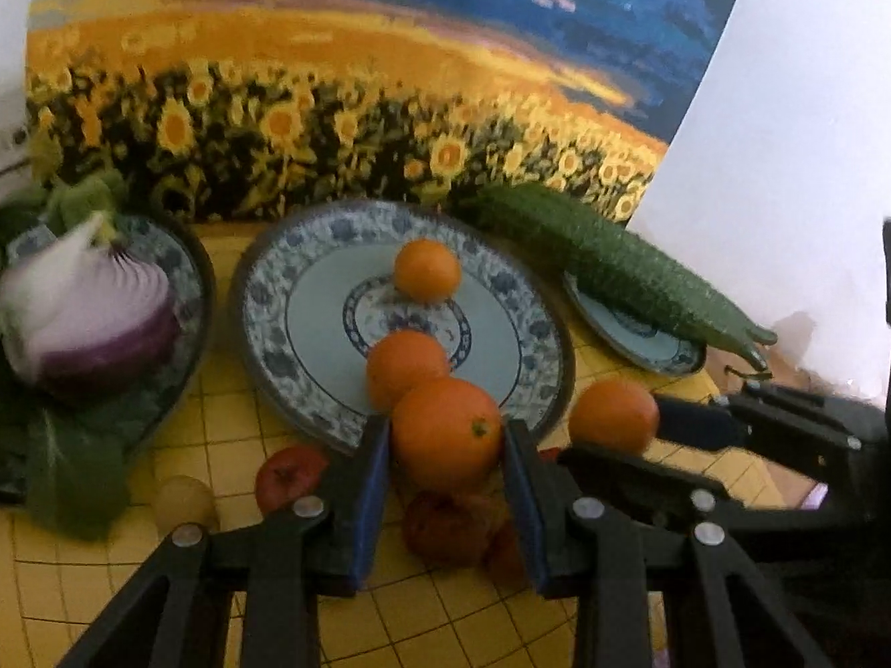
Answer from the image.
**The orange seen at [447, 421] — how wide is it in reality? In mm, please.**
31

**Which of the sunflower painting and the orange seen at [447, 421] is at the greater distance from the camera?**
sunflower painting

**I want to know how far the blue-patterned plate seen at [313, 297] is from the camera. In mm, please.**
199

